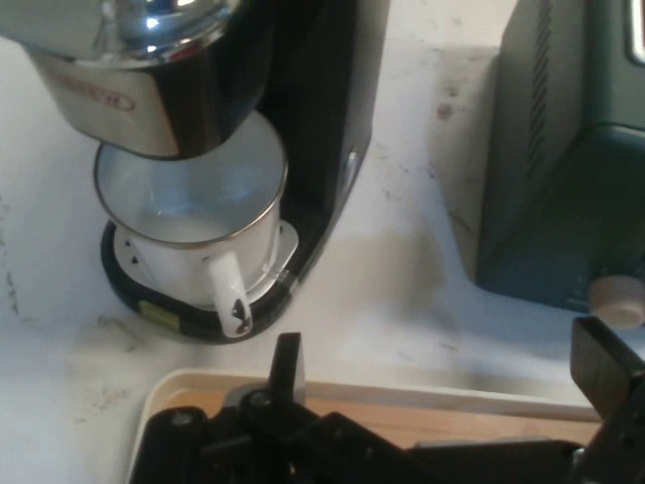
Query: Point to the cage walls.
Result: cage walls not visible
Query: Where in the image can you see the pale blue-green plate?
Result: not visible
